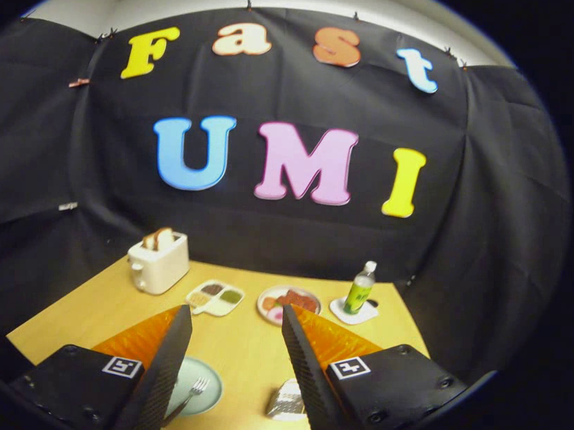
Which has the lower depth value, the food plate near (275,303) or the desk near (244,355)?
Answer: The desk is the nearer one.
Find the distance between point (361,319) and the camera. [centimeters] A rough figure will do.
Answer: Its depth is about 59 centimeters.
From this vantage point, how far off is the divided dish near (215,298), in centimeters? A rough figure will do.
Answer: Roughly 63 centimeters from the viewpoint.
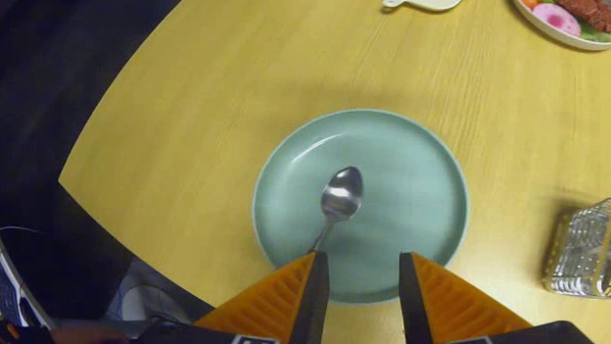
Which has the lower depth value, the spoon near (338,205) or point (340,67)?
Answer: The spoon near (338,205) is the nearer one.
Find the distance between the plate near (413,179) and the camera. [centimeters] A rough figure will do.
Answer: Its depth is about 29 centimeters.
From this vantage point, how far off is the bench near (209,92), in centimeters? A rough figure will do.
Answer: Roughly 42 centimeters from the viewpoint.
